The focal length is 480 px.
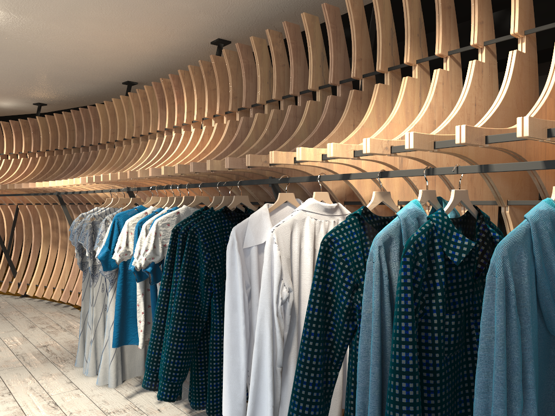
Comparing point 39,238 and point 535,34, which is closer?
point 535,34

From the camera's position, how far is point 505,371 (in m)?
1.18

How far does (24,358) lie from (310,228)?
10.9 feet

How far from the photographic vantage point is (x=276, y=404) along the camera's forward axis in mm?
1913

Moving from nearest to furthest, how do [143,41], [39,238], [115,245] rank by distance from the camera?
[115,245] < [143,41] < [39,238]

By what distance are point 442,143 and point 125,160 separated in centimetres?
412

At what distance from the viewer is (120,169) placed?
4908 millimetres

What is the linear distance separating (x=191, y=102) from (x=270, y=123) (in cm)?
134

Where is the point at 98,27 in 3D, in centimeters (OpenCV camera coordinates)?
(-148, -143, 398)

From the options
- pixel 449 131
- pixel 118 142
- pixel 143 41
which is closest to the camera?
pixel 449 131

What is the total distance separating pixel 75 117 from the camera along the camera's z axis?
613 centimetres

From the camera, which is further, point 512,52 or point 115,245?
point 115,245

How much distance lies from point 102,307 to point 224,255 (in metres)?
1.73

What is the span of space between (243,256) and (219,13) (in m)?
2.33

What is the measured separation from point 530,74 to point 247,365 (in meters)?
1.80

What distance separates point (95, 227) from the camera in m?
3.72

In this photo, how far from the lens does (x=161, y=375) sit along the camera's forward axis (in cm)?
233

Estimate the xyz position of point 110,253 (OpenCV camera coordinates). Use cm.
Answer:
(-108, 35, 311)

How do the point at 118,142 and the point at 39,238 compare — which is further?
the point at 39,238

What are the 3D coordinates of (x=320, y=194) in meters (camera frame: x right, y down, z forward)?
(0.19, -0.02, 2.09)

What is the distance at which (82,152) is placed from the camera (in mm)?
6202

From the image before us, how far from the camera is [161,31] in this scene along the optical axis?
4.08m

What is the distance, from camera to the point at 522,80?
6.81 feet
